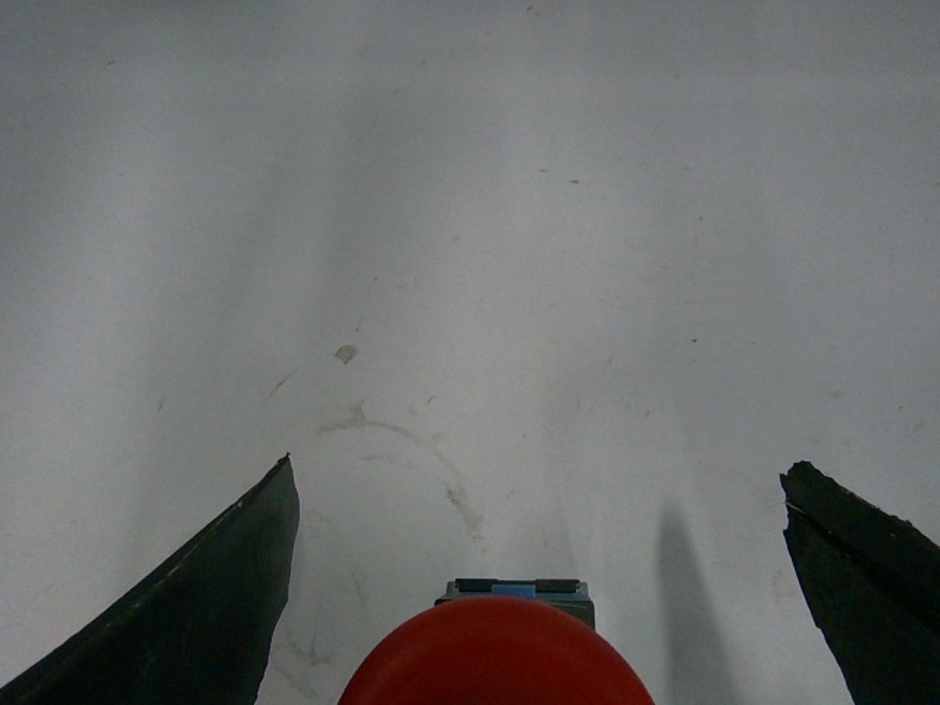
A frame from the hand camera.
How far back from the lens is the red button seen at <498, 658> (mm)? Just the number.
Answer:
65
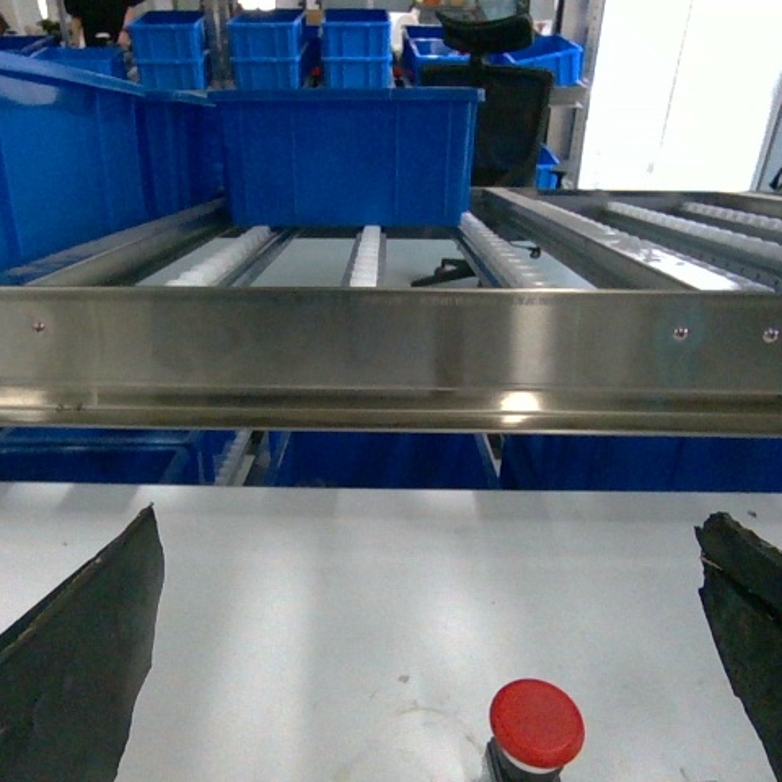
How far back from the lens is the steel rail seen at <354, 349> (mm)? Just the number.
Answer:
412
